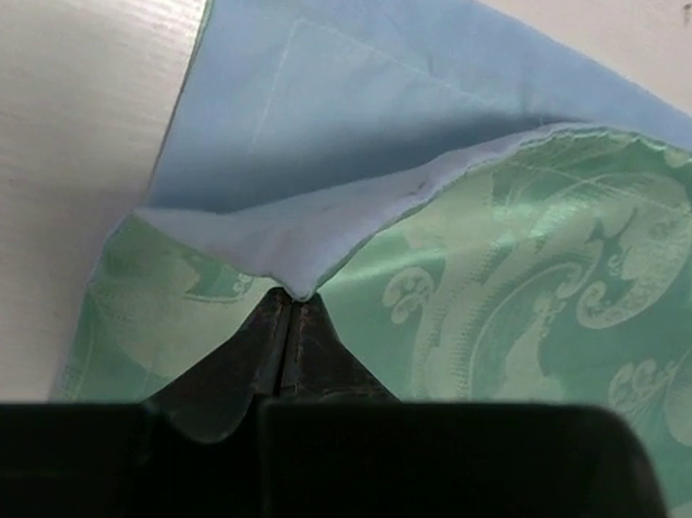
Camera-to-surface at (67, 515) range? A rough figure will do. roughly 31 millimeters
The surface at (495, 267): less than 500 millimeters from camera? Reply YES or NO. YES
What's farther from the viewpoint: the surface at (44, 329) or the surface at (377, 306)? the surface at (377, 306)
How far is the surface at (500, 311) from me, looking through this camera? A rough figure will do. roughly 289 millimeters
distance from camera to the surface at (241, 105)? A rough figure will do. roughly 210 millimeters
